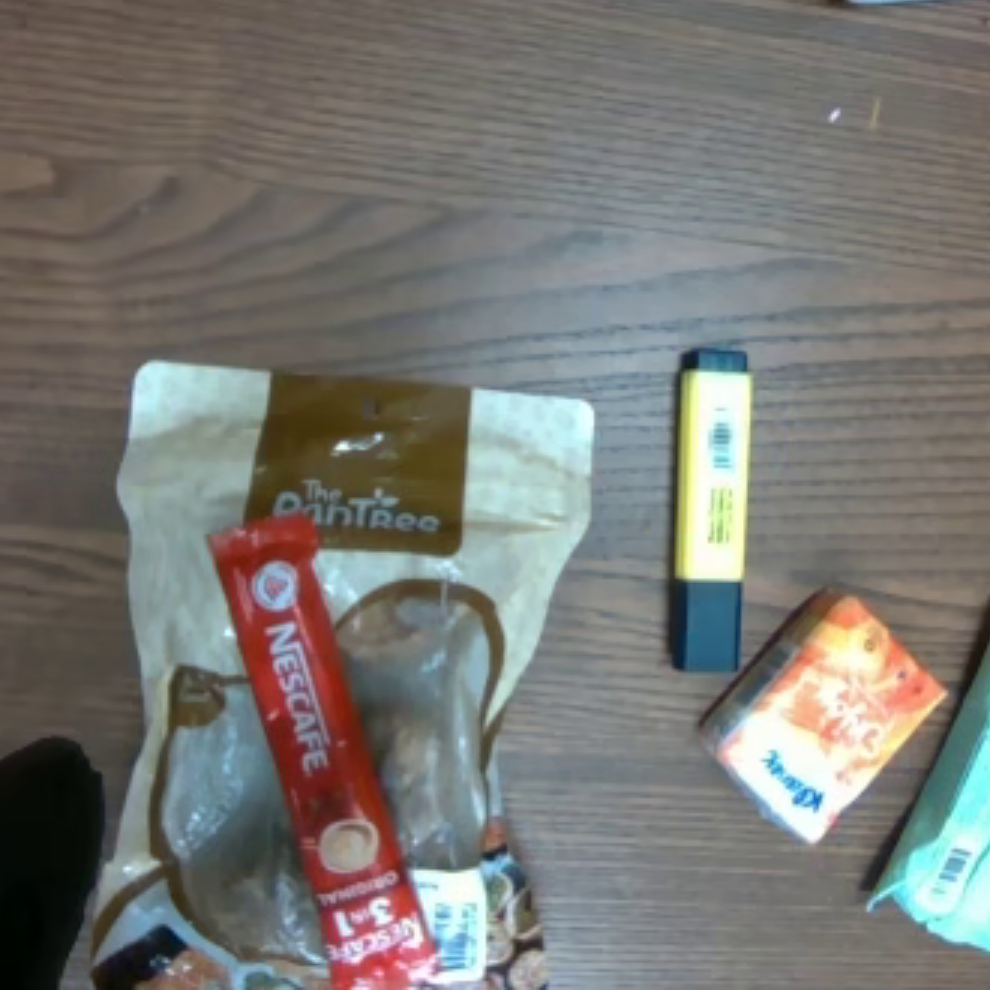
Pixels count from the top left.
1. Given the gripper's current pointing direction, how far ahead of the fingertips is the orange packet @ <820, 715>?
Approx. 198 millimeters
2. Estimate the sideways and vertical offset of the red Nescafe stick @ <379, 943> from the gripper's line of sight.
71 millimeters left, 203 millimeters down
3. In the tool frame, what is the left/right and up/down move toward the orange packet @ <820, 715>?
76 millimeters right, 163 millimeters down
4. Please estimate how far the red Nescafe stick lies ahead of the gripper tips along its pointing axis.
Approx. 136 millimeters
